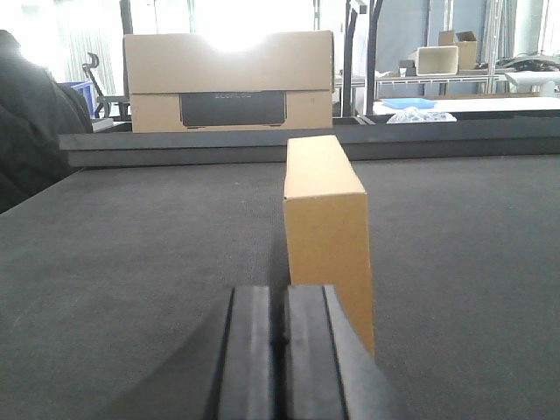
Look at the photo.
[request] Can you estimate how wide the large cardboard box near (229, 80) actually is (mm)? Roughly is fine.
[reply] 191
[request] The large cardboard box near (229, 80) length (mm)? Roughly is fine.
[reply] 471
